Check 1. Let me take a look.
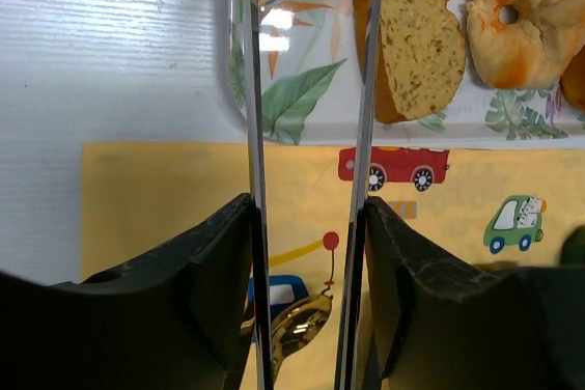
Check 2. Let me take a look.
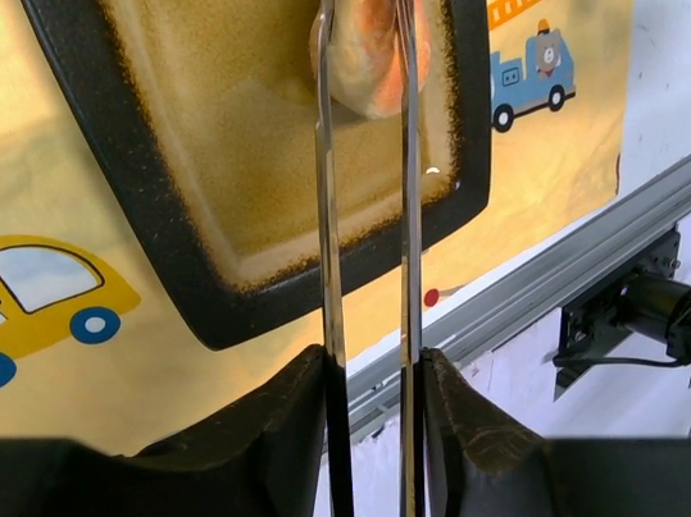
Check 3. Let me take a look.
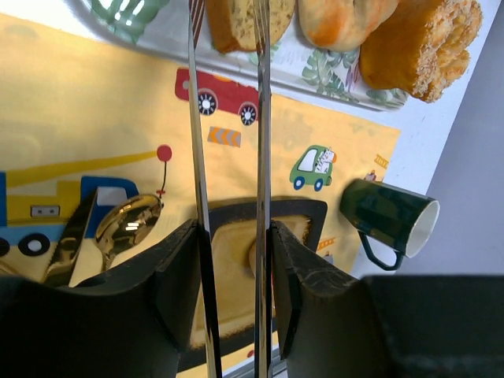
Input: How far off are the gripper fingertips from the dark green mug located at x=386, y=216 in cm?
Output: 31.6 cm
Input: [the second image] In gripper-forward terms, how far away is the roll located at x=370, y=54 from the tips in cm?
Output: 12.4 cm
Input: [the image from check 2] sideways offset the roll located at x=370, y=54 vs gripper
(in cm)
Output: Left: 0.4 cm
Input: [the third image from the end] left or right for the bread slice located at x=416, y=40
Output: Right
